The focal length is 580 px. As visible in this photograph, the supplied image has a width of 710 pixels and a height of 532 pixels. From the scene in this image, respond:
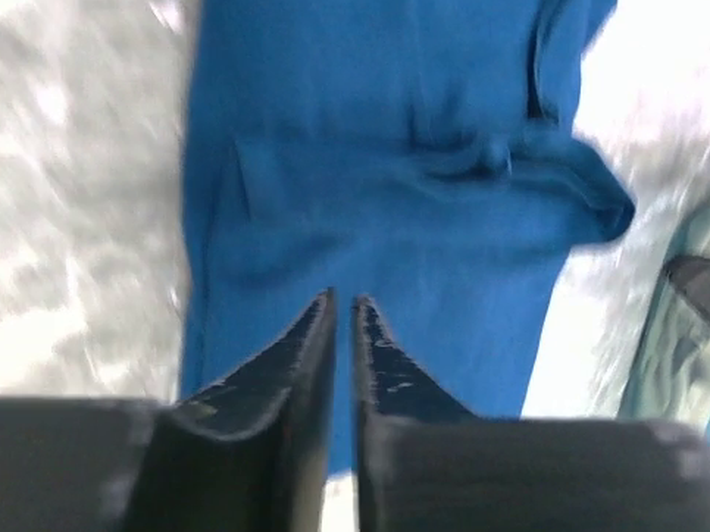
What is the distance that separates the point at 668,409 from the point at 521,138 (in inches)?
14.38

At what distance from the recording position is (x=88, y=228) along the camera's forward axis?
0.637ft

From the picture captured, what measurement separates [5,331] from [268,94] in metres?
0.119

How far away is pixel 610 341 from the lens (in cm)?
47.1

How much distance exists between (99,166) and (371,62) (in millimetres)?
109

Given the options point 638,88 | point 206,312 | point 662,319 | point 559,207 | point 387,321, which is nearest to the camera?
point 206,312

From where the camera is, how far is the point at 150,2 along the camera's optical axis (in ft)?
0.587

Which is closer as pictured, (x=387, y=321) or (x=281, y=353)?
(x=281, y=353)

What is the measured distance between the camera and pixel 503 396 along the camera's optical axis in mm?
349

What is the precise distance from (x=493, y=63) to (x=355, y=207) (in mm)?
96

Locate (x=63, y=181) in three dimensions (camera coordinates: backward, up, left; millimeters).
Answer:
(-184, 27, 93)

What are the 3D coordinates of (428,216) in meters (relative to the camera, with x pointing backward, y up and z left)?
(-0.253, 0.022, -0.032)

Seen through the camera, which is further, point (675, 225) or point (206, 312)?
point (675, 225)

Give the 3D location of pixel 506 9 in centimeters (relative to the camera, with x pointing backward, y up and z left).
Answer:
(-24.9, 11.4, -6.7)

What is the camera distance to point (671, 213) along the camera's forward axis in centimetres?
45.7

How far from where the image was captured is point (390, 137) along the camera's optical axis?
0.240 metres

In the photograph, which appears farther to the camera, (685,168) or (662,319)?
(662,319)

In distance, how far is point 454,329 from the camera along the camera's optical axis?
0.304m

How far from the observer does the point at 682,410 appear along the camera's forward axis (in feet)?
1.646

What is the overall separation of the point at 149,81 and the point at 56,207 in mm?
51

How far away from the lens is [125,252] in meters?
0.205

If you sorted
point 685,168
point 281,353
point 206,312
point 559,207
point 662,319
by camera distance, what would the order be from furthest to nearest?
1. point 662,319
2. point 685,168
3. point 559,207
4. point 206,312
5. point 281,353

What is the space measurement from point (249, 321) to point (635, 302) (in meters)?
0.370
